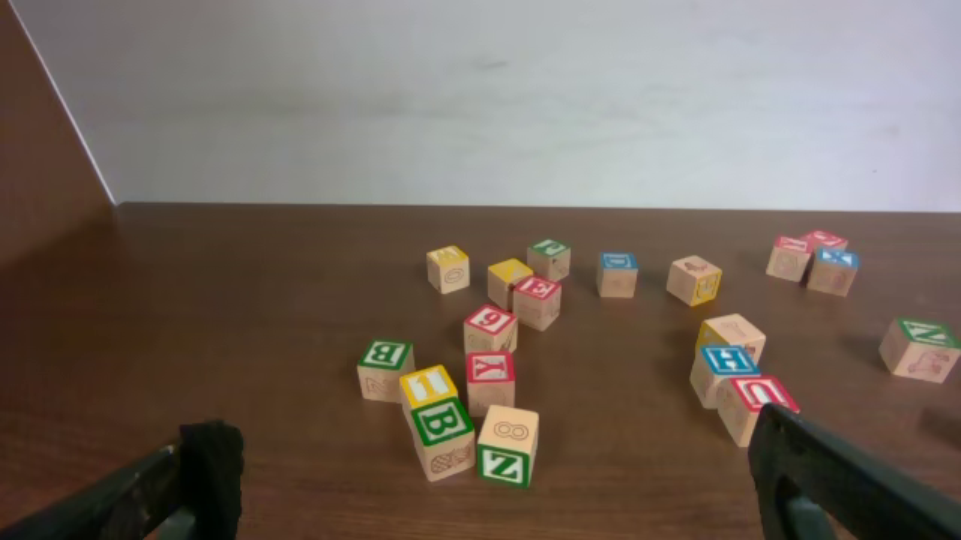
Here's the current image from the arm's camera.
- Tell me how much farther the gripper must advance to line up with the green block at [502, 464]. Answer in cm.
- 12.4 cm
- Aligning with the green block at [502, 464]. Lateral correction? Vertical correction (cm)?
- 1.2 cm right, 14.2 cm down
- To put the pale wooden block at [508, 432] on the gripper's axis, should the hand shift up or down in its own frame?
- down
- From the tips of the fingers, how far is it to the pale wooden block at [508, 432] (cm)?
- 18.6 cm
